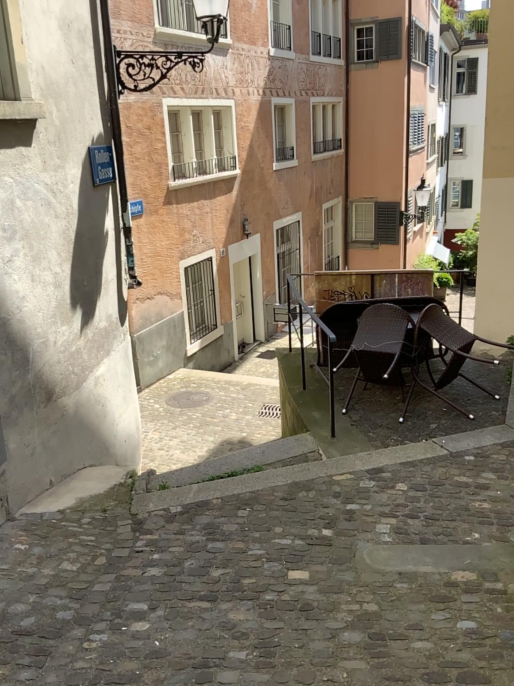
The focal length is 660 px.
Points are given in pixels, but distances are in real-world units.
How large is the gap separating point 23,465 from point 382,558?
2.28 m

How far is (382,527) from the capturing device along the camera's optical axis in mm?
3782

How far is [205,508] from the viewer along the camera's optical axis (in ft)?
13.8

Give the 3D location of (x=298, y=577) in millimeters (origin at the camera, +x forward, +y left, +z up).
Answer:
(3221, -201, -1136)

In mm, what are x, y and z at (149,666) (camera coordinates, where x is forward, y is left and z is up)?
(2534, 411, -1241)

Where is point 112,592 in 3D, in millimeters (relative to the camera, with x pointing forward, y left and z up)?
(3140, 687, -1187)

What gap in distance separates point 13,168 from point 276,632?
297cm

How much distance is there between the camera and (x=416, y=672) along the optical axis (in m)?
2.41

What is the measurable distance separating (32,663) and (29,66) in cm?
341

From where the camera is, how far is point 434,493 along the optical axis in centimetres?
416

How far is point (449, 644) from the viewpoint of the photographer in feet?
8.42

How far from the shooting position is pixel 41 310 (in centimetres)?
438

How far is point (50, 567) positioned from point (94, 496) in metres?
1.04

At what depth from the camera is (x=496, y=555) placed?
131 inches

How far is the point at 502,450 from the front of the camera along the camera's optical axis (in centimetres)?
476

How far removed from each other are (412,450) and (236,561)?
6.31ft

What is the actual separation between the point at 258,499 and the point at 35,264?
83.0 inches

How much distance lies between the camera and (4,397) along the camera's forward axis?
12.9 feet
